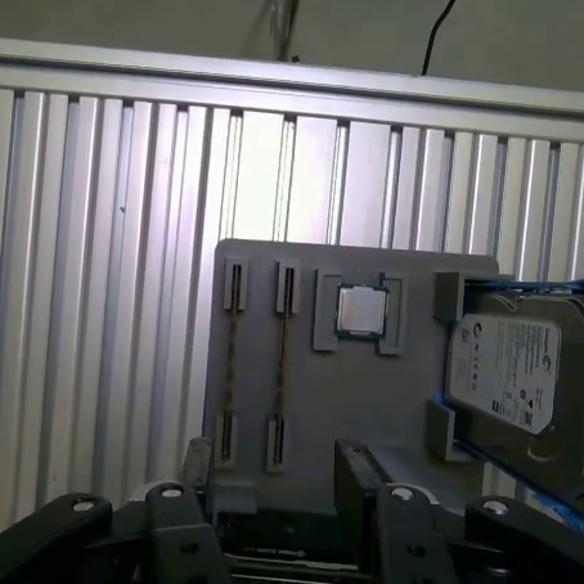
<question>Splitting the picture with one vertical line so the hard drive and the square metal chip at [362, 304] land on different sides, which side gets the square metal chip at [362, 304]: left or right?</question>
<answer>left</answer>
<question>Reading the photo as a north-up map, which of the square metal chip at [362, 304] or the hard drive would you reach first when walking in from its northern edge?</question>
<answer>the square metal chip</answer>
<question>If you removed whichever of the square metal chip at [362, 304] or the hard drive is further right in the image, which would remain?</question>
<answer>the square metal chip</answer>
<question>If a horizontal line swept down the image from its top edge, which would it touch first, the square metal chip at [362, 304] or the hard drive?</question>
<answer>the square metal chip</answer>
